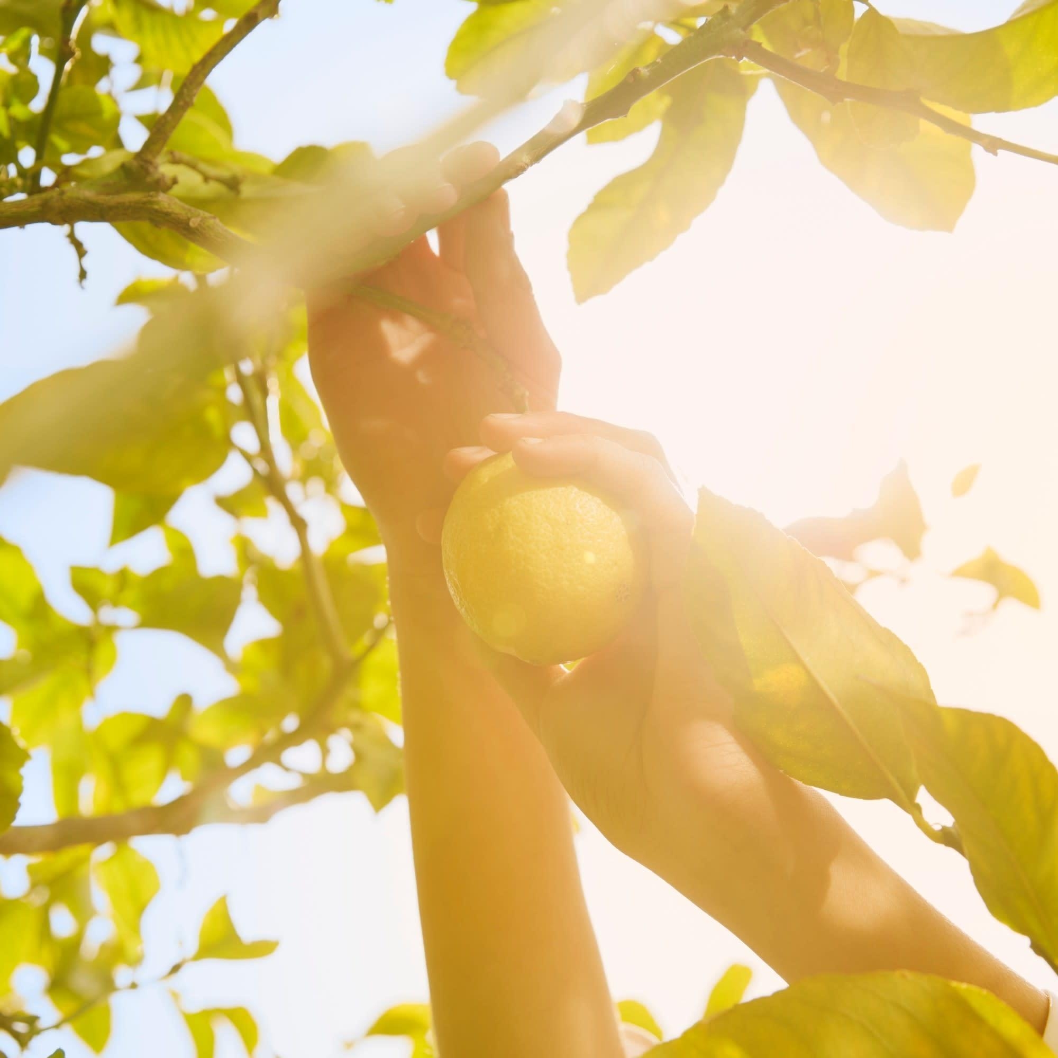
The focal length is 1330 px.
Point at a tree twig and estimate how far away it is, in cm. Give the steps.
Position in the image: (296, 520)
Endpoints: (237, 364), (343, 664)
Size in the image = √((343 - 237)² + (664 - 364)²) = 318 px
True size ≈ 14.9 cm
Distance = focal length · true size / size in the image = 1330 · 14.9 / 318 = 62.3 cm
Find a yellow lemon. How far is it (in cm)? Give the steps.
Position in the image: (540, 562)
Endpoints: (454, 496), (621, 627)
Size in the image = √((621 - 454)² + (627 - 496)²) = 212 px
True size ≈ 7.2 cm
Distance = focal length · true size / size in the image = 1330 · 7.2 / 212 = 45.2 cm
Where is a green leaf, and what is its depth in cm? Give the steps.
Position in the image: (802, 657)
Endpoints: (700, 492), (906, 809)
Size in the image = √((906 - 700)² + (809 - 492)²) = 378 px
True size ≈ 9.6 cm
Distance = focal length · true size / size in the image = 1330 · 9.6 / 378 = 33.8 cm
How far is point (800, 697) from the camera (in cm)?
33.8
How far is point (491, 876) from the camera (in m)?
0.55
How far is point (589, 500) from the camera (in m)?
0.45
